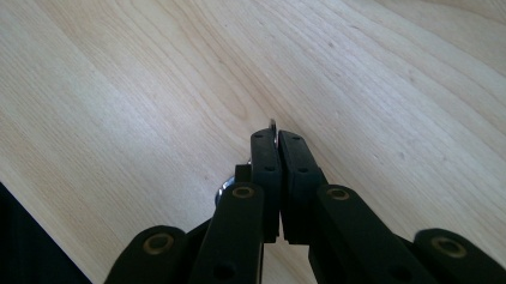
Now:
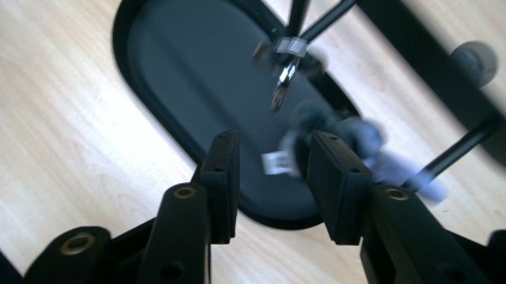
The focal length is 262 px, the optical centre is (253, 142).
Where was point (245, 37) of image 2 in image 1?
out of view
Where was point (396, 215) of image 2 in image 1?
on the gripper
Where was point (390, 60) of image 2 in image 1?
out of view
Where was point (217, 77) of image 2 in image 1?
out of view
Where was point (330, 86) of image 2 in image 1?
out of view
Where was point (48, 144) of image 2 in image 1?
out of view
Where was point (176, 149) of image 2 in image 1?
out of view
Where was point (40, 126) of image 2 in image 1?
out of view
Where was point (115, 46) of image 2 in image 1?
out of view
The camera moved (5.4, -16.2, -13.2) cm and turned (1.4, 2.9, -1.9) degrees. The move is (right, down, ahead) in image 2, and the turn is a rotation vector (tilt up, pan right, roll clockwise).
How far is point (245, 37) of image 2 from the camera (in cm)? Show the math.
Same point in image 1: out of view, so can't triangulate
Depth by eye ≈ 27.8 cm
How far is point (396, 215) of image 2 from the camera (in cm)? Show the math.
Same point in image 1: it moves with the camera, so can't triangulate
Depth by eye ≈ 6.2 cm
